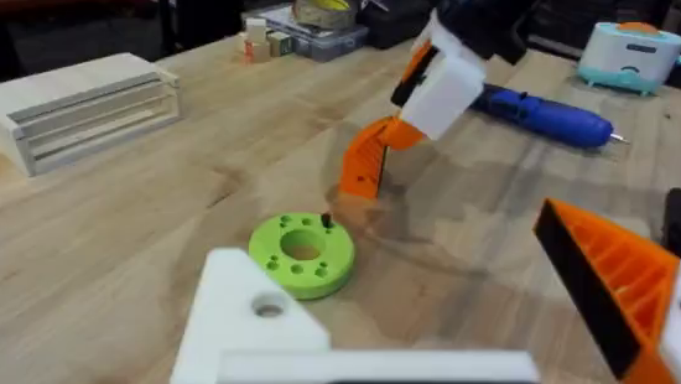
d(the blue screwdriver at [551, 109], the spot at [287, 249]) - 0.414 metres.
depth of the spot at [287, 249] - 0.388 metres.
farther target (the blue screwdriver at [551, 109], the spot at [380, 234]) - The blue screwdriver at [551, 109].
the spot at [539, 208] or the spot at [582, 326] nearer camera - The spot at [582, 326].
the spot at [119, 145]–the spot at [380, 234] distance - 0.308 metres.
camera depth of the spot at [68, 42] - 2.834 metres.
